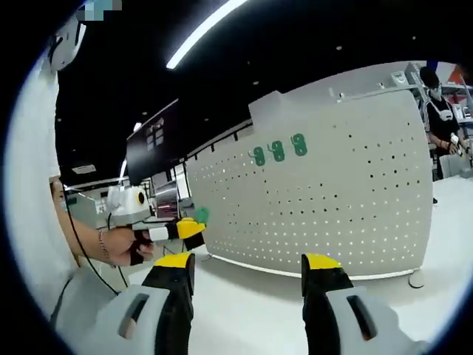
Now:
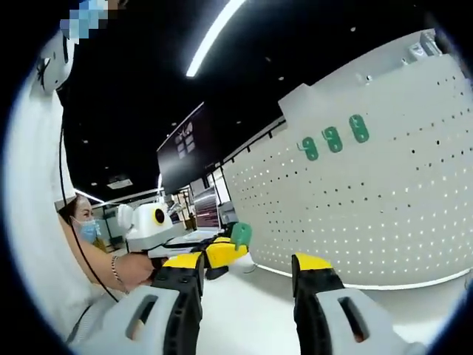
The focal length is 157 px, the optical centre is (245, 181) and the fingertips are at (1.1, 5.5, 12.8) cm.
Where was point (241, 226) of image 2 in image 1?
[201, 208]
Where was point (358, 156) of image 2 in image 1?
[299, 166]
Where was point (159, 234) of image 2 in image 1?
[140, 213]
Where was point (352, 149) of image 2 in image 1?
[293, 160]
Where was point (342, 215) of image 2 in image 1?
[290, 212]
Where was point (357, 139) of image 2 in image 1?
[296, 153]
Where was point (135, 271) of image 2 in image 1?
[120, 242]
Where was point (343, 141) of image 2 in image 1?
[286, 153]
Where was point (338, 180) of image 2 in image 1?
[287, 183]
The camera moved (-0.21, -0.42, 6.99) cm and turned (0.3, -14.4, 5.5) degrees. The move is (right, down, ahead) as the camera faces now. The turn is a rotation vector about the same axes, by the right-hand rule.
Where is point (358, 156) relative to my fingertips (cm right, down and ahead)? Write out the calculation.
Match in image 1: (299, 166)
Lens distortion: too large to triangulate
Depth by eye ~ 19.9 cm
Right of the camera ~ 17.9 cm
Down from the camera ~ -4.0 cm
From the fingertips = (right, down, depth) - fingertips = (17.9, -4.0, 19.9) - (1.1, 5.5, 12.8) = (16.8, -9.5, 7.1) cm
Between the fingers? no
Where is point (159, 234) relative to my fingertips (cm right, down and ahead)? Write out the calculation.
Match in image 1: (140, 213)
Lens distortion: too large to triangulate
Depth by eye ~ 19.4 cm
Right of the camera ~ -12.5 cm
Down from the camera ~ 7.7 cm
From the fingertips = (right, down, depth) - fingertips = (-12.5, 7.7, 19.4) - (1.1, 5.5, 12.8) = (-13.6, 2.2, 6.6) cm
Between the fingers? no
